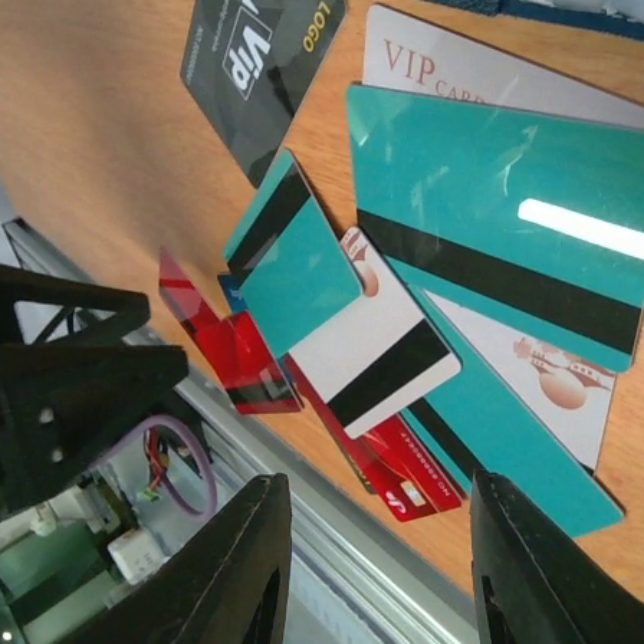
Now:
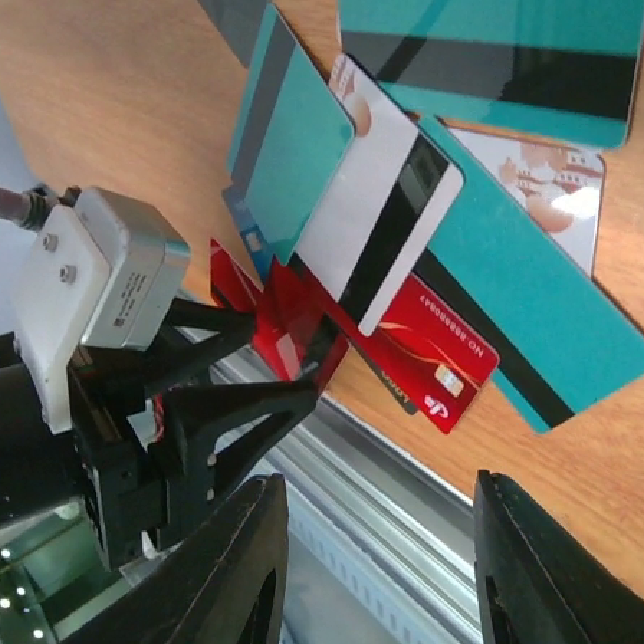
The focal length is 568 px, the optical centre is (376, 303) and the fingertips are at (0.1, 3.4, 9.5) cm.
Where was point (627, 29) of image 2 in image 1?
[632, 289]
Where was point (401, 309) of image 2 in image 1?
[384, 433]
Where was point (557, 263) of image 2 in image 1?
[547, 443]
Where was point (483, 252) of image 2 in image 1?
[479, 416]
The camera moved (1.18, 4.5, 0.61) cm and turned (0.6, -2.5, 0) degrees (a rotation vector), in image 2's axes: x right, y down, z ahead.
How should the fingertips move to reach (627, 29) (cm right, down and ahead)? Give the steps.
In image 1: (632, 289)
Lens distortion: small
Corrected for the turn = (632, 289) rotated by (-0.6, 2.5, 0) degrees = (662, 295)
Disparity in y = 295 - 29 = 266 px
Pixels from centre = 295 - 303 = -8 px
Depth = (focal length * move down - pixels from centre * move ahead) / disparity = (568 * 4.5 - (-8) * 0.61) / 266 = (2556 - (-4.88)) / 266 = 2560.88 / 266 = 9.6 cm
Right of the camera = (x - centre x) * depth / focal length = (627 - 376) * 9.6 / 568 = 4.2 cm
Down from the camera = (y - centre y) * depth / focal length = (29 - 303) * 9.6 / 568 = -4.6 cm
Offset = (right, down, depth) - fingertips = (4.2, -4.6, 9.6) - (0.1, 3.4, 9.5) = (4.1, -8.0, 0.1) cm
Would the fingertips close on that exact spot? no
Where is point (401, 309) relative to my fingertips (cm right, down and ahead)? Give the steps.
In image 1: (384, 433)
Lens distortion: small
Corrected for the turn = (384, 433) rotated by (-0.6, 2.5, 0) degrees = (409, 439)
Disparity in y = 439 - 309 = 130 px
Pixels from centre = 439 - 303 = 136 px
Depth = (focal length * move down - pixels from centre * move ahead) / disparity = (568 * 4.5 - 136 * 0.61) / 130 = (2556 - 82.96) / 130 = 2473.04 / 130 = 19.0 cm
Right of the camera = (x - centre x) * depth / focal length = (401 - 376) * 19.0 / 568 = 0.8 cm
Down from the camera = (y - centre y) * depth / focal length = (309 - 303) * 19.0 / 568 = 0.2 cm
Offset = (right, down, depth) - fingertips = (0.8, 0.2, 19.0) - (0.1, 3.4, 9.5) = (0.7, -3.2, 9.5) cm
Would the fingertips close on that exact spot? no
